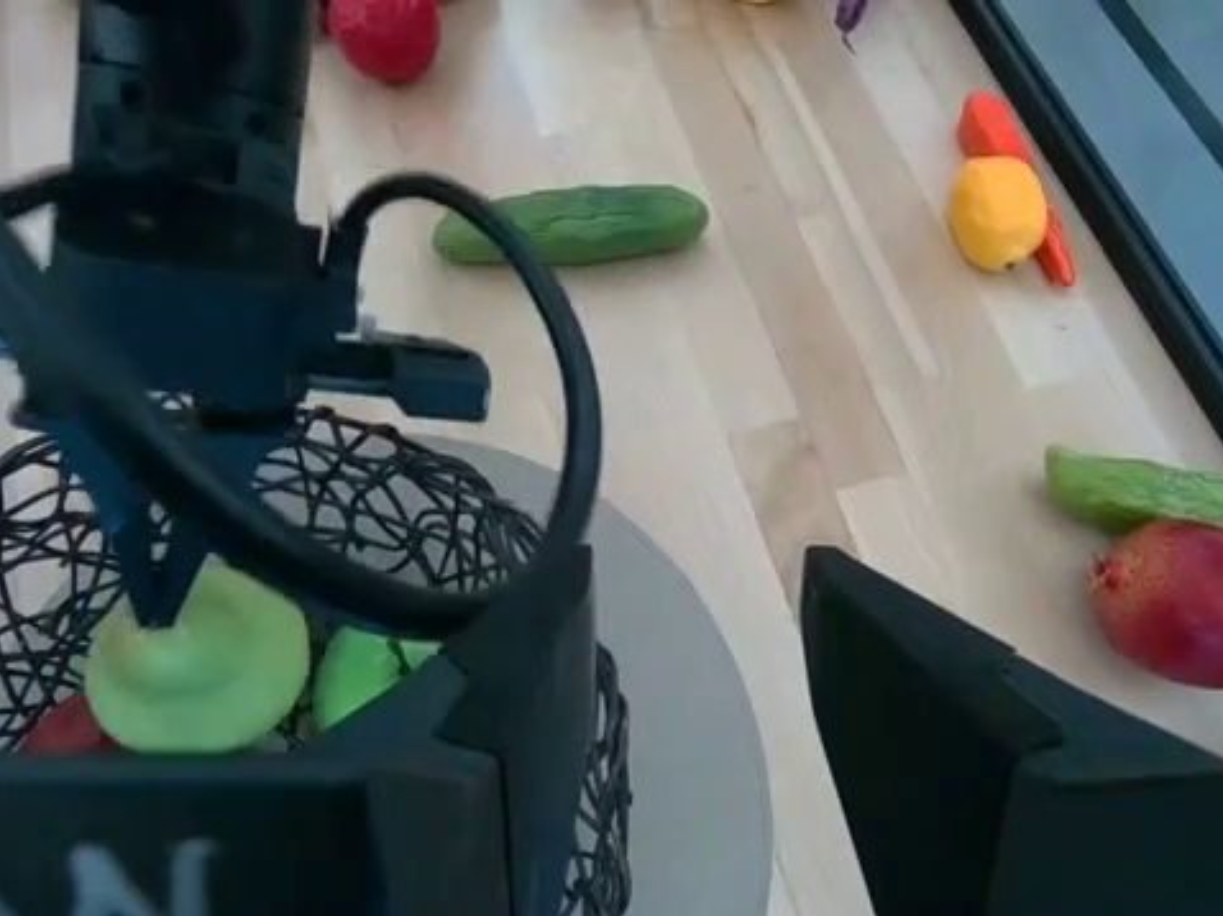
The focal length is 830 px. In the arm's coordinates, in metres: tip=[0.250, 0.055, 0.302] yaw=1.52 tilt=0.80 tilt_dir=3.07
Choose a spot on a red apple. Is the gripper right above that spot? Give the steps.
Red apple: pixel (1193, 592)
Where the gripper would land: (619, 757)
Error right in the image ≈ 0.266 m
Error up in the image ≈ 0.076 m
Image right, in the arm's axes = (cos(yaw), sin(yaw)) = (cos(1.52), sin(1.52)) = (0.051, 0.999)
Image up, in the arm's axes = (-sin(yaw), cos(yaw)) = (-0.999, 0.051)
Move = error right × image right + error up × image up = 0.266 × (0.051, 0.999) + 0.076 × (-0.999, 0.051) = (-0.062, 0.270) m
Goal = tip + move = (0.250, 0.055) + (-0.062, 0.270) = (0.188, 0.325) m
Distance to move = √((-0.062)² + 0.270²) = 0.277 m
Lined up (within 0.02 m)? 0.277 ≥ 0.02, so no
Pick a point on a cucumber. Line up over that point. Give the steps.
Cucumber: pixel (1114, 489)
Where the gripper would land: (619, 757)
Error right in the image ≈ 0.263 m
Error up in the image ≈ 0.140 m
Image right, in the arm's axes = (cos(yaw), sin(yaw)) = (cos(1.52), sin(1.52)) = (0.051, 0.999)
Image up, in the arm's axes = (-sin(yaw), cos(yaw)) = (-0.999, 0.051)
Move = error right × image right + error up × image up = 0.263 × (0.051, 0.999) + 0.140 × (-0.999, 0.051) = (-0.126, 0.270) m
Goal = tip + move = (0.250, 0.055) + (-0.126, 0.270) = (0.124, 0.325) m
Distance to move = √((-0.126)² + 0.270²) = 0.298 m
Lined up to begin with (within 0.02 m)? 0.298 ≥ 0.02, so no
